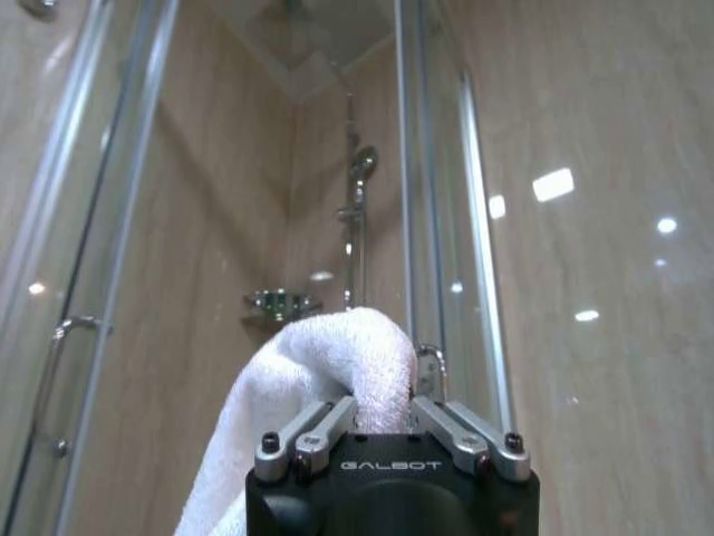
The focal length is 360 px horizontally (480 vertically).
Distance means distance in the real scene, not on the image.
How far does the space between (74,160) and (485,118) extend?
1.199 meters

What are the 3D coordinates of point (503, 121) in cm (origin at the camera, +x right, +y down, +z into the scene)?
(45.9, -35.5, 117.1)

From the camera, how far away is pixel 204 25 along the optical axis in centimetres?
143.9

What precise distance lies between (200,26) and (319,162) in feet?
1.991

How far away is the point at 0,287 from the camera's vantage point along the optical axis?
2.703 ft

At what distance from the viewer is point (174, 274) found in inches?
45.58

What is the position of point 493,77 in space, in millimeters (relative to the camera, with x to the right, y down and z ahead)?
(449, -484, 1233)

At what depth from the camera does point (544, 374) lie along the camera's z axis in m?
0.923

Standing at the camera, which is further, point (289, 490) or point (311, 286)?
point (311, 286)

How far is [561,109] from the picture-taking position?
42.21 inches

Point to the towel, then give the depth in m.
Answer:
(335, 370), 0.207 m

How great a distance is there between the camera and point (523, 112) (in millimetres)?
1140

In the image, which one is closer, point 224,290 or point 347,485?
point 347,485

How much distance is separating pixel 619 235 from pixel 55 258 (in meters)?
1.395

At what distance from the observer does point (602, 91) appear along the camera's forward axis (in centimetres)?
102.0

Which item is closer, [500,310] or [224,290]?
[500,310]

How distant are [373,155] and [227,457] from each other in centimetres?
132.0

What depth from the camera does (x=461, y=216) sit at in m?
1.046
